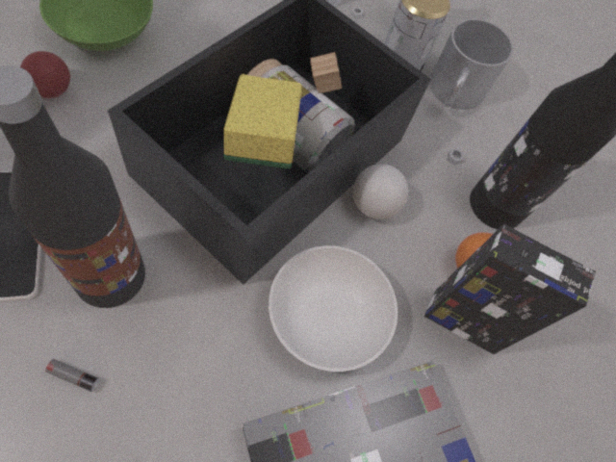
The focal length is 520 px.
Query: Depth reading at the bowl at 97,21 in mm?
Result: 726mm
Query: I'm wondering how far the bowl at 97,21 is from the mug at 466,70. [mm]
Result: 513mm
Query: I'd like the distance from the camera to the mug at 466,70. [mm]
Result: 678mm
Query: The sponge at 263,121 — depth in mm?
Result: 512mm
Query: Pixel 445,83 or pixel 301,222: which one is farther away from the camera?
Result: pixel 445,83
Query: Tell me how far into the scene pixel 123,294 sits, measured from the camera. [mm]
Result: 537mm
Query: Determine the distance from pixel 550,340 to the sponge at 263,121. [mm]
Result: 416mm
